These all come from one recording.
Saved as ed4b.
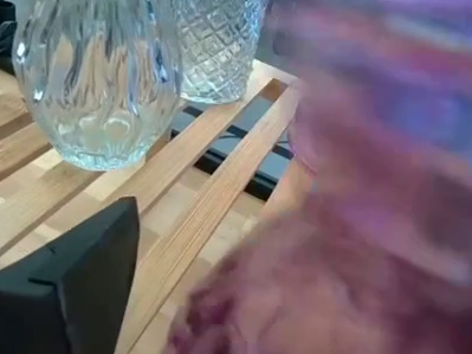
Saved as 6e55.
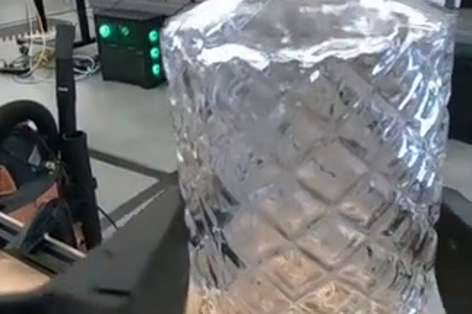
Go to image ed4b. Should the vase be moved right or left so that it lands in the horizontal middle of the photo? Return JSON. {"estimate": "right"}
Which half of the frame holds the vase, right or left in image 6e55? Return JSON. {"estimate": "right"}
